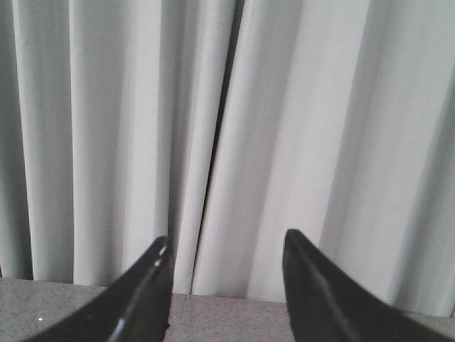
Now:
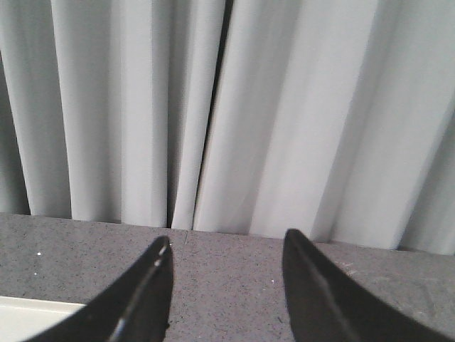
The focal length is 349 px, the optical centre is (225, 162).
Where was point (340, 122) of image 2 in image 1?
[328, 187]
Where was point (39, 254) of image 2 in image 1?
[40, 319]
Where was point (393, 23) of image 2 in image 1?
[368, 101]
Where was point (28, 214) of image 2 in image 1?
[31, 279]
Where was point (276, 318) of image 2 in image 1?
out of view
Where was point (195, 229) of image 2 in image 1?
[194, 293]
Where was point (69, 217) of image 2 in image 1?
[71, 282]
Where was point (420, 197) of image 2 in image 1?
[410, 257]
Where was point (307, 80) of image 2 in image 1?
[295, 149]
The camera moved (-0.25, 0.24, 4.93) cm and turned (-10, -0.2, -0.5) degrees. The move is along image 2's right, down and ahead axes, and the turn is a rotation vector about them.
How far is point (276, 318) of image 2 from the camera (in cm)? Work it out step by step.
Match in image 1: out of view, so can't triangulate
Depth by eye ≈ 53.5 cm
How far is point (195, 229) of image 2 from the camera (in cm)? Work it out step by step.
Match in image 1: (194, 293)
Lens distortion: small
Corrected for the turn = (194, 293) rotated by (10, 0.2, 0.5) degrees = (196, 227)
Shift in y = 227 - 229 = -2 px, too small to triangulate
Depth by eye ≈ 70.1 cm
